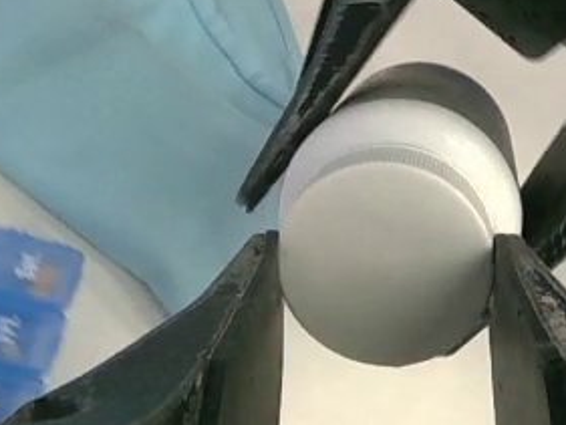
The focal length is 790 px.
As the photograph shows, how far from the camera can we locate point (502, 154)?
6.11 inches

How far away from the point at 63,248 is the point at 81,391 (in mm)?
273

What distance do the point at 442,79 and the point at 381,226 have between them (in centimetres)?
5.3

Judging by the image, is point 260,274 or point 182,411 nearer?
point 182,411

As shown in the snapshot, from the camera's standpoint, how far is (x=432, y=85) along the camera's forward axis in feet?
0.543

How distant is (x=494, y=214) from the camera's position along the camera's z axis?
14.3cm

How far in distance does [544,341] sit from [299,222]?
0.188ft

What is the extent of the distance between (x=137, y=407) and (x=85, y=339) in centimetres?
28.9

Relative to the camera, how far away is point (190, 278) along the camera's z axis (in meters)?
0.364

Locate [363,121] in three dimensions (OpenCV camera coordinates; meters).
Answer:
(0.015, -0.017, 0.148)

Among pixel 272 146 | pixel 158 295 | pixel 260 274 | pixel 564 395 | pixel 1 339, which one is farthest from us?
pixel 158 295

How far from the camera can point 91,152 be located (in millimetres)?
374

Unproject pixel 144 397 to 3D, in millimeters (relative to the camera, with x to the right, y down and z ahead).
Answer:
(-13, 18, 81)

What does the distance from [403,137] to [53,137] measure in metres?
0.261

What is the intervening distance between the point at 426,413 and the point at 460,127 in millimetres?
293

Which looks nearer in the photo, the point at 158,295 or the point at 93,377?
the point at 93,377

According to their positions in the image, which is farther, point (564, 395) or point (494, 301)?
point (494, 301)

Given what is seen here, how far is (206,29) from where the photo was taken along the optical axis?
46.1 centimetres

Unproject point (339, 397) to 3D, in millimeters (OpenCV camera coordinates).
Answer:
(29, 90, 394)

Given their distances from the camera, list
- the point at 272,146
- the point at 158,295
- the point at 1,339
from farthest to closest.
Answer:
the point at 158,295 → the point at 1,339 → the point at 272,146

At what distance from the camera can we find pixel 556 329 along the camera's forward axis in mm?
94

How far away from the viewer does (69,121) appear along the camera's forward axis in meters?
0.375

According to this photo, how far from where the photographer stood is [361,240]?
138 mm
